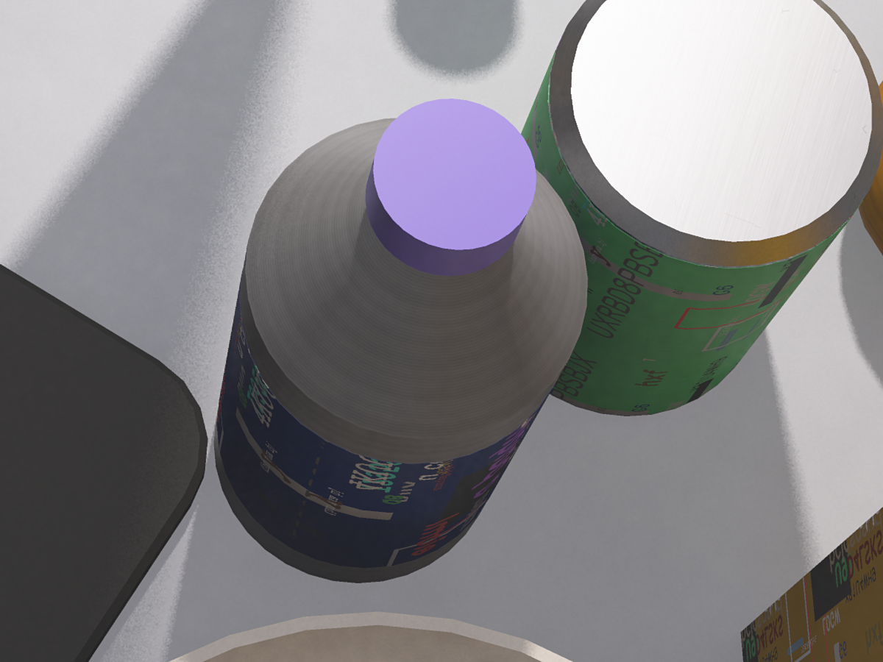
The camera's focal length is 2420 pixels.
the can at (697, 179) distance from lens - 510 millimetres
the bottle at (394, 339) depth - 462 millimetres
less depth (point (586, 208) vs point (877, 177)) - point (586, 208)
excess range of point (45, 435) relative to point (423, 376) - 108 millimetres
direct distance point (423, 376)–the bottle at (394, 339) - 10 millimetres
